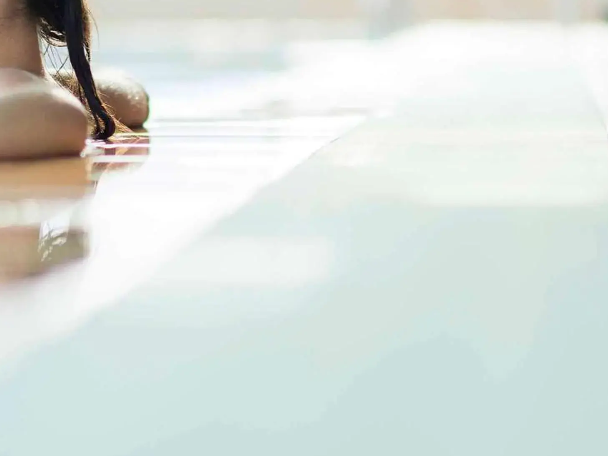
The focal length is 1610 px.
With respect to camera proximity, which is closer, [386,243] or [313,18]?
[386,243]

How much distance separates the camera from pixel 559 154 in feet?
8.42

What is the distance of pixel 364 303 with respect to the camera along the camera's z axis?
1223mm

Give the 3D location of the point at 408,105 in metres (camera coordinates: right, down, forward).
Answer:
(0.25, -0.29, 3.91)

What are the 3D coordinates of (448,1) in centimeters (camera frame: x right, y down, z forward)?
(131, -206, 1476)

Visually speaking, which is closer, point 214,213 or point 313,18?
point 214,213

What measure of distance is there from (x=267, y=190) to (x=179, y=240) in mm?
467

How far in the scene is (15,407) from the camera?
866 millimetres

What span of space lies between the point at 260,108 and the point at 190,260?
2.45 m

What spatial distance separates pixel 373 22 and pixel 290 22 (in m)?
5.44

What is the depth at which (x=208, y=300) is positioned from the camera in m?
1.25

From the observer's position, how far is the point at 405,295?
1.26m

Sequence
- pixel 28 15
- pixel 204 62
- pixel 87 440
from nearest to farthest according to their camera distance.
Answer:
pixel 87 440, pixel 28 15, pixel 204 62

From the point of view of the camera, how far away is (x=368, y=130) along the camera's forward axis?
10.3 feet

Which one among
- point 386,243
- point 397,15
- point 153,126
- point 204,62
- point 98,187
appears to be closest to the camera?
point 386,243

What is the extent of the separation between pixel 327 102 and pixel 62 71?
108 cm

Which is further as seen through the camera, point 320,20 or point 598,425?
point 320,20

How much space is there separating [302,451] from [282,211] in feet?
3.42

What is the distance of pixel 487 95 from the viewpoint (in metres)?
4.33

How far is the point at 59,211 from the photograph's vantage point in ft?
5.74

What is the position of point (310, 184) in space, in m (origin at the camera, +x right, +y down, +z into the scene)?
(0.01, -0.06, 2.12)

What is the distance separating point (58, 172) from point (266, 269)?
0.87 meters

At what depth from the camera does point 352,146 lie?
2.74 meters
